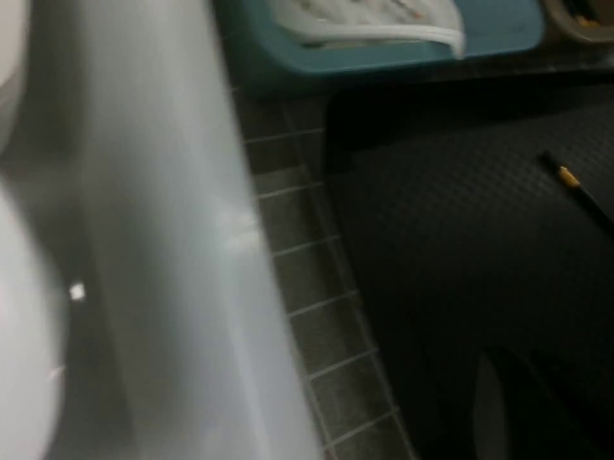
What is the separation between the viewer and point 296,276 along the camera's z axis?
0.36 metres

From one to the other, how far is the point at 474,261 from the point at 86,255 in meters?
0.26

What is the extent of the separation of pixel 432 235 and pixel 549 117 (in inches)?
7.17

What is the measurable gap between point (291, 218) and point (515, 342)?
0.595 feet

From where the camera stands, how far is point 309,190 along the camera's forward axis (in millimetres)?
381

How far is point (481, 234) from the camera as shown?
1.401 feet

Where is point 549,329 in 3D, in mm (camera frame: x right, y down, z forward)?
(176, 72, 421)

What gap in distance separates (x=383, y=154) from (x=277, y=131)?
80 mm

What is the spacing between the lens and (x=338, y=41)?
0.36 meters

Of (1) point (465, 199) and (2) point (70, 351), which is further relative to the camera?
(1) point (465, 199)

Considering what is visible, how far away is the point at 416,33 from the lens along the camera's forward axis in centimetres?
34.7

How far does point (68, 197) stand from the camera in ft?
1.05

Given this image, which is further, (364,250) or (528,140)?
(528,140)

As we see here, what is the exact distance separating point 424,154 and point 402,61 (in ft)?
0.34

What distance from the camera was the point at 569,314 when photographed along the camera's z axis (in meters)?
0.43

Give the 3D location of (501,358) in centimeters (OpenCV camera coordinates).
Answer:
(3.3, 2.2, 9.9)

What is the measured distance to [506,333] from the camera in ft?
1.33

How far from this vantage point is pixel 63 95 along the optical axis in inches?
13.29

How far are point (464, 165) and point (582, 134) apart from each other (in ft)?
0.47

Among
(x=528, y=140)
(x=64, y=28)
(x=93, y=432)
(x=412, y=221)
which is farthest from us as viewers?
(x=528, y=140)

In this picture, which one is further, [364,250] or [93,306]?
[364,250]

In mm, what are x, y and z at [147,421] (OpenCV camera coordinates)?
(-73, 88, 264)

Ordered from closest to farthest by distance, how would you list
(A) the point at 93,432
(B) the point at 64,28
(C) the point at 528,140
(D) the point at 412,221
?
(A) the point at 93,432 → (B) the point at 64,28 → (D) the point at 412,221 → (C) the point at 528,140
